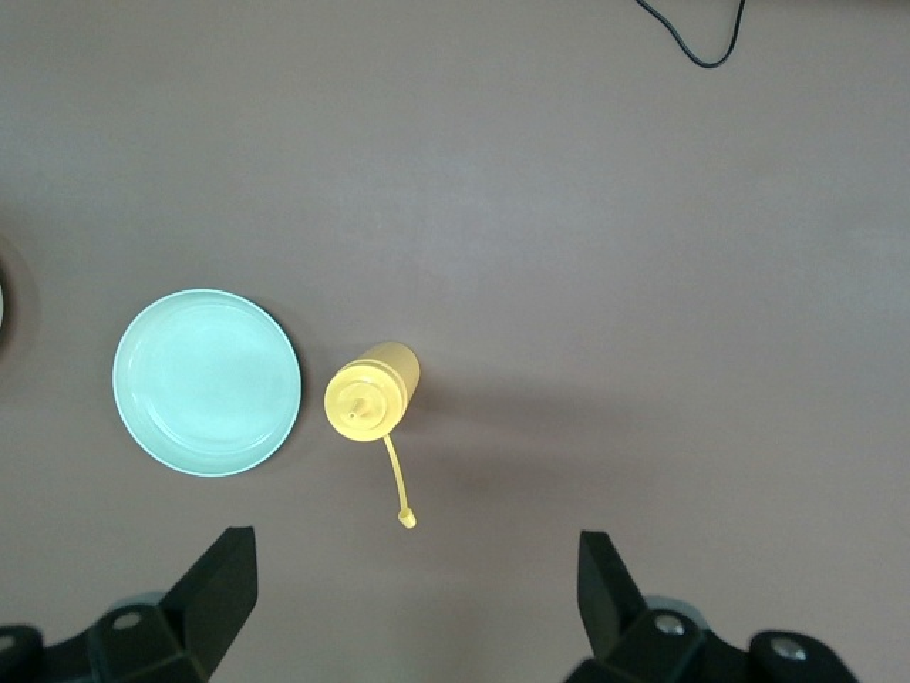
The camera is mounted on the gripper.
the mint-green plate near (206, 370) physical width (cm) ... 19.9
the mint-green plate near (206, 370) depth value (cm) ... 58.7
